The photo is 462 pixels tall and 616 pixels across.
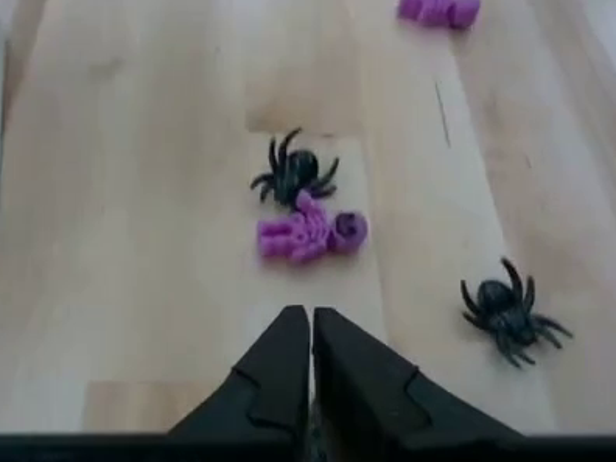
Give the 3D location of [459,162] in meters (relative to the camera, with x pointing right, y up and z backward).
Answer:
(0.056, 0.025, -0.193)

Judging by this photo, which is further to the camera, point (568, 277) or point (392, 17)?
point (392, 17)

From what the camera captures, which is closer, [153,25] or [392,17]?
[153,25]

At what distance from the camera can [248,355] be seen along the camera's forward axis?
0.259 feet

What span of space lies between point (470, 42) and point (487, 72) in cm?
1.9

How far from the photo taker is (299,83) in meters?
0.20

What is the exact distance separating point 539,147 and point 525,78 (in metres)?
0.04

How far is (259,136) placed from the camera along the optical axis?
0.611ft

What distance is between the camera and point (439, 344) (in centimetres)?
15.5

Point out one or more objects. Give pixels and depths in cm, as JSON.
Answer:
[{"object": "black spider", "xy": [293, 167], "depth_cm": 17.6}]

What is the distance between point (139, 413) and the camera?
132 millimetres

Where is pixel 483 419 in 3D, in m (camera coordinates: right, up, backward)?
(0.021, -0.023, -0.063)

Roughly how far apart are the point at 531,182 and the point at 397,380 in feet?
0.47

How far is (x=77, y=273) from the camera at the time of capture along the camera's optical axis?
0.15 metres

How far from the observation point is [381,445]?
0.208ft

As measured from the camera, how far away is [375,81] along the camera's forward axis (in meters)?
0.21

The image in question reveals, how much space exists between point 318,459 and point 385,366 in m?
0.07

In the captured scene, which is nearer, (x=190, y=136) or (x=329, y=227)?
(x=329, y=227)
